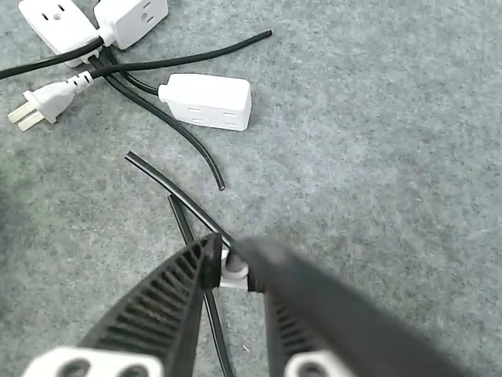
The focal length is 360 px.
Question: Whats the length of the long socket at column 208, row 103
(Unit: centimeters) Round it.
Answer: 6 cm.

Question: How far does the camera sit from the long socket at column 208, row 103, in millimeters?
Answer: 213 mm.

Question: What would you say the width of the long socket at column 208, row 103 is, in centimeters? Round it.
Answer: 3 cm.

